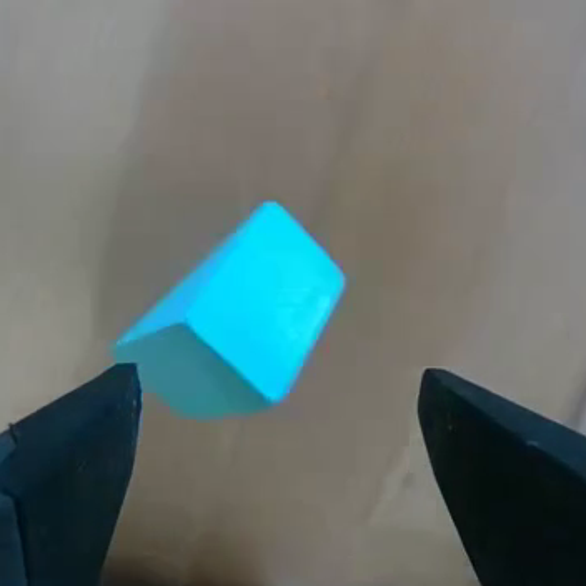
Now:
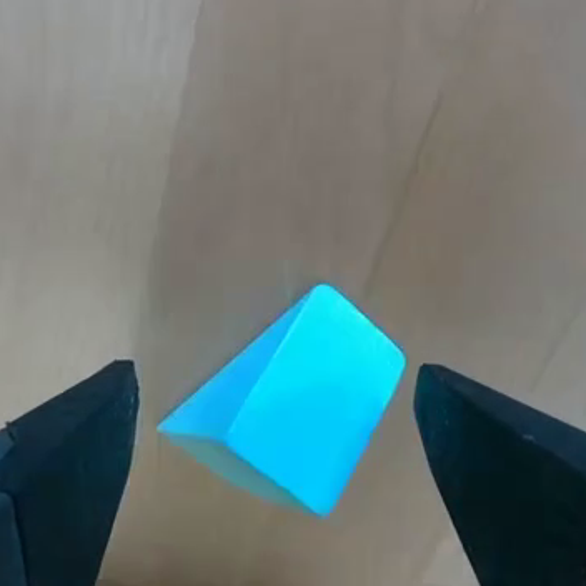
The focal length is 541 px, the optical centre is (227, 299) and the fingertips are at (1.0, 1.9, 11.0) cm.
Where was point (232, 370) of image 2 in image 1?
[188, 282]
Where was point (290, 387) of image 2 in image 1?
[245, 281]
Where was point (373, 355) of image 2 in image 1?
[315, 265]
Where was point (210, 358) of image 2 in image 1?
[166, 277]
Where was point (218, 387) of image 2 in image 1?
[177, 293]
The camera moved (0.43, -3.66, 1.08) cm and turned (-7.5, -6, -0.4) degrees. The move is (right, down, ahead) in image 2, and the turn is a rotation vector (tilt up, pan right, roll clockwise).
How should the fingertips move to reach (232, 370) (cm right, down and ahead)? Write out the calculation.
Match in image 1: (188, 282)
Lens distortion: small
With the camera's turn undone = (188, 282) rotated by (7.5, 6, 0.4) degrees = (245, 210)
Parallax in y = 210 - 370 = -160 px
Pixels from centre = 210 - 299 = -89 px
Depth = (focal length × move down - pixels from centre × move ahead) / parallax = (541 × (-3.66) - (-89) × 1.08) / (-160) = (-1980.06 - (-96.12)) / (-160) = -1883.94 / (-160) = 11.8 cm
Right of the camera = (x - centre x) × depth / focal length = (232 - 227) × 11.8 / 541 = 0.1 cm
Down from the camera = (y - centre y) × depth / focal length = (370 - 299) × 11.8 / 541 = 1.5 cm
From the fingertips = (right, down, depth) - fingertips = (0.1, 1.5, 11.8) - (1.0, 1.9, 11.0) = (-0.9, -0.4, 0.8) cm
Between the fingers? maybe
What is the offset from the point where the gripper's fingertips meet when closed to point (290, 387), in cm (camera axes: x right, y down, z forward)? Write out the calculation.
Match in image 1: (245, 281)
Lens distortion: small
With the camera's turn undone = (245, 281) rotated by (7.5, 6, 0.4) degrees = (303, 209)
Parallax in y = 209 - 387 = -178 px
Pixels from centre = 209 - 299 = -90 px
Depth = (focal length × move down - pixels from centre × move ahead) / parallax = (541 × (-3.66) - (-90) × 1.08) / (-178) = (-1980.06 - (-97.2)) / (-178) = -1882.86 / (-178) = 10.6 cm
Right of the camera = (x - centre x) × depth / focal length = (290 - 227) × 10.6 / 541 = 1.2 cm
Down from the camera = (y - centre y) × depth / focal length = (387 - 299) × 10.6 / 541 = 1.7 cm
From the fingertips = (right, down, depth) - fingertips = (1.2, 1.7, 10.6) - (1.0, 1.9, 11.0) = (0.2, -0.2, -0.4) cm
Between the fingers? yes
